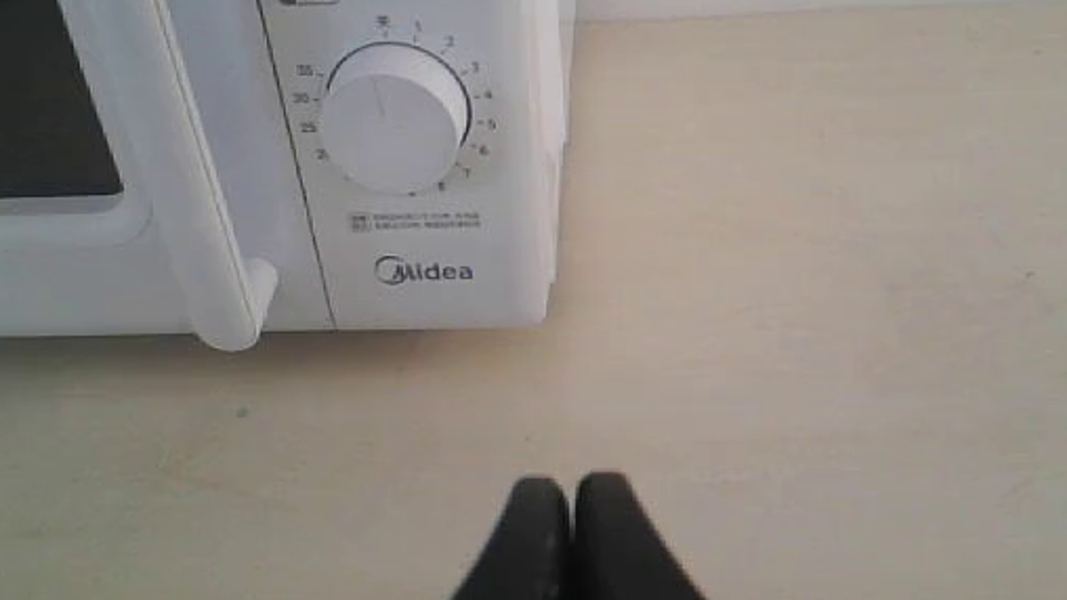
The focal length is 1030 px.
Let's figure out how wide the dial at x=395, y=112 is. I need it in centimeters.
4.5 centimeters

